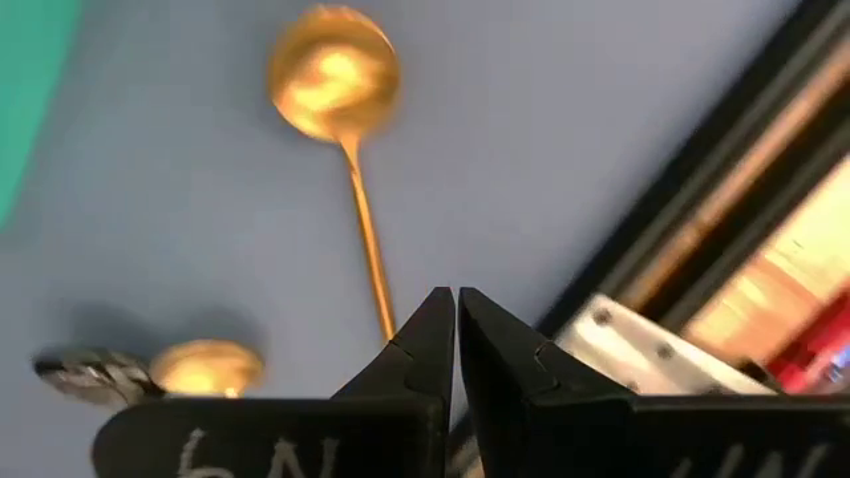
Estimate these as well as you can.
To bring the gold spoon at (335,64) over to the gold handle at (349,144), does the robot need to move it down or up in the image?
down

What direction should the gripper shift laterally to get farther from the gold handle at (349,144)?
right

is the robot hand on the right or left of the gold spoon at (335,64) in this shot?
right

If the gripper moves 50 mm straight forward, do its fingertips undershoot the position level with the gold spoon at (335,64)?
Yes.

